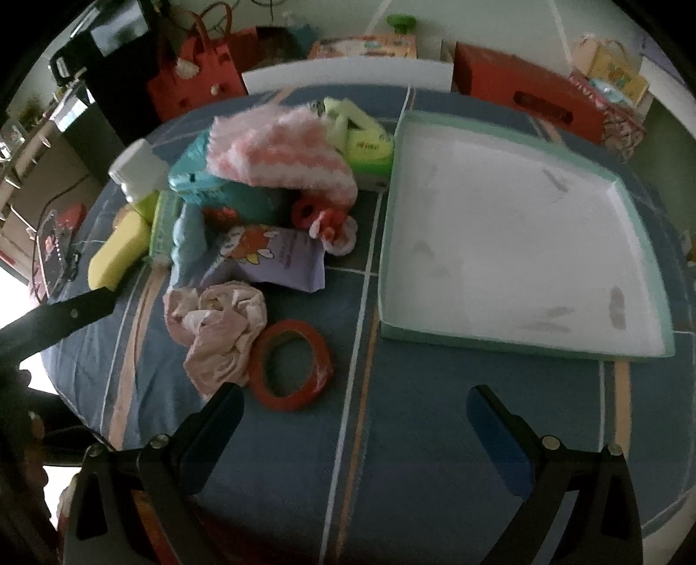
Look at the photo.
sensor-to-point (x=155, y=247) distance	7 in.
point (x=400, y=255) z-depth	7 in.
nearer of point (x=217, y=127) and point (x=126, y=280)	Point (x=217, y=127).
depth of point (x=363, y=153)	8 in.
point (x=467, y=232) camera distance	7 in.
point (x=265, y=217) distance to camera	7 in.
